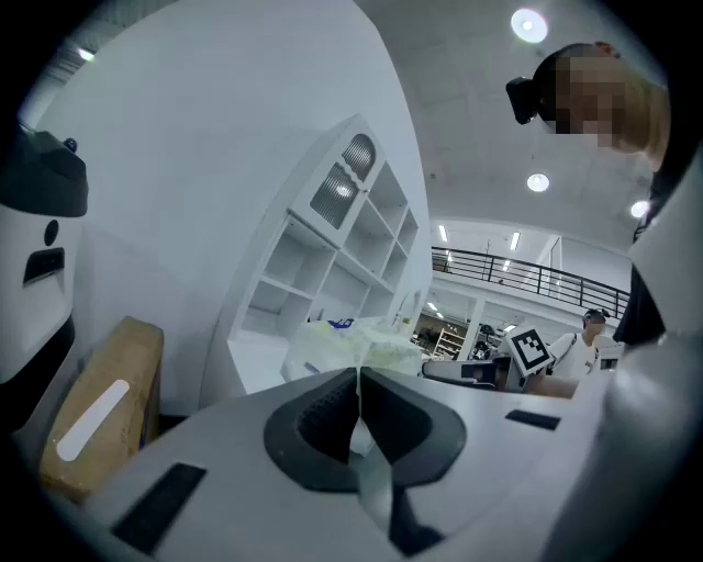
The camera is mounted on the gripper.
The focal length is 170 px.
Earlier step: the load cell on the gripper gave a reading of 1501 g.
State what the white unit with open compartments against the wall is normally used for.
Storing and displaying things
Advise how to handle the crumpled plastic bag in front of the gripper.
Pinch a loose fold of it gently and lift slowly so that it doesn't tear.
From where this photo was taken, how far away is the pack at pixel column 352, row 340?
about 0.12 meters
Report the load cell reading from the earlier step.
The load cell reading was 1501 g.
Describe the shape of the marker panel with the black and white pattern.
Square
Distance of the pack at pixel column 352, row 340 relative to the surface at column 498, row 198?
about 6.24 meters
